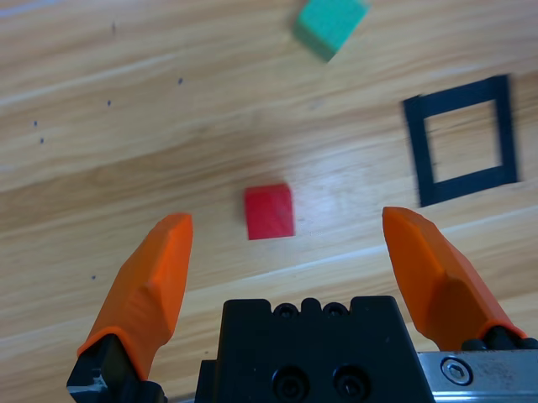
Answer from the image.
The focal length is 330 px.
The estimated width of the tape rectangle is 9.9 cm.
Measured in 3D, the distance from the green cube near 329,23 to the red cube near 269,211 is 15.4 cm.
